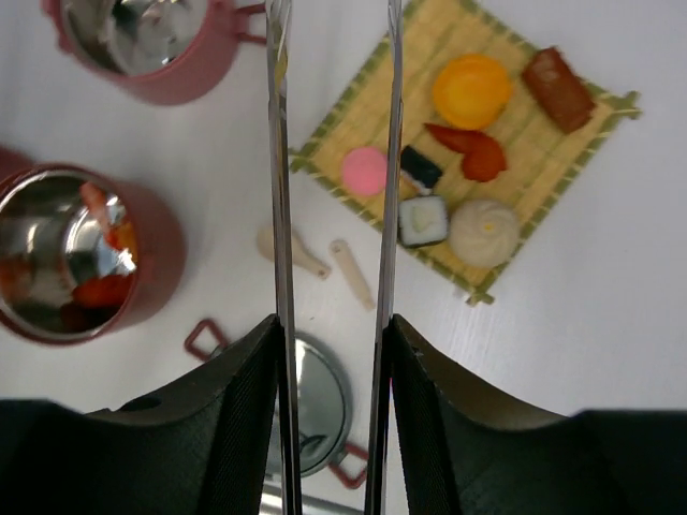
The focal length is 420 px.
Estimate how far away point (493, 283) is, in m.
0.385
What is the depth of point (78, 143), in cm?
42.0
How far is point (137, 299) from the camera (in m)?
0.328
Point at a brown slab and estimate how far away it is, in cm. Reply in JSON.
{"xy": [558, 88], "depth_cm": 35.2}
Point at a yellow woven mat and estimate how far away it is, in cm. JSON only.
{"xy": [547, 172], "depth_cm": 37.1}
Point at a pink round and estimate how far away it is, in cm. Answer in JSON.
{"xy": [365, 170], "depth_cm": 37.8}
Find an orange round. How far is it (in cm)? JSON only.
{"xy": [472, 91], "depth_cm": 35.4}
